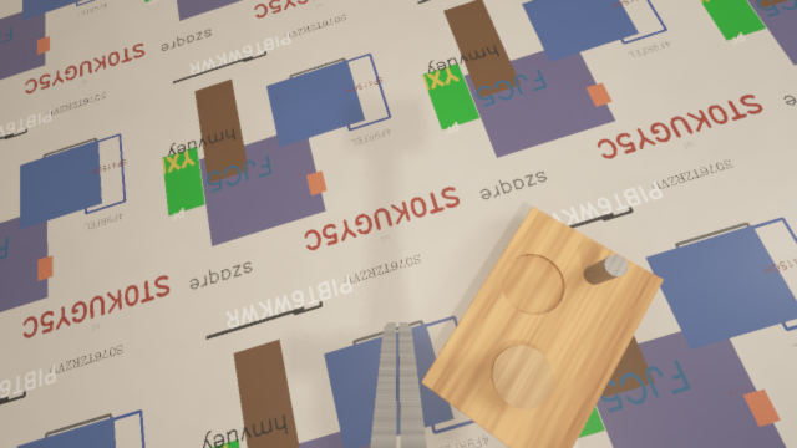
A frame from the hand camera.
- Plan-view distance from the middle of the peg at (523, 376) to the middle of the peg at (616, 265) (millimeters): 68
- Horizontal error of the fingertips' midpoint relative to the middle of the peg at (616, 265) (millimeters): 98
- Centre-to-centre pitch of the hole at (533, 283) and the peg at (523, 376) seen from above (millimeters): 49
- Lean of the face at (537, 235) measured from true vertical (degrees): 90
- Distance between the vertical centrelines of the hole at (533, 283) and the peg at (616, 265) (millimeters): 33
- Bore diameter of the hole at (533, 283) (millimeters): 34
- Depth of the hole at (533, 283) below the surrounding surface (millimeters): 4
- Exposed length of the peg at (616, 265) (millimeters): 31
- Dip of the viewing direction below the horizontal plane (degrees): 73
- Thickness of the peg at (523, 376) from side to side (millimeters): 30
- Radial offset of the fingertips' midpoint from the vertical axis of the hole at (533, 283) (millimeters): 66
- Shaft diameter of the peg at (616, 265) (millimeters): 11
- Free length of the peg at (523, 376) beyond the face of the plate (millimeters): 7
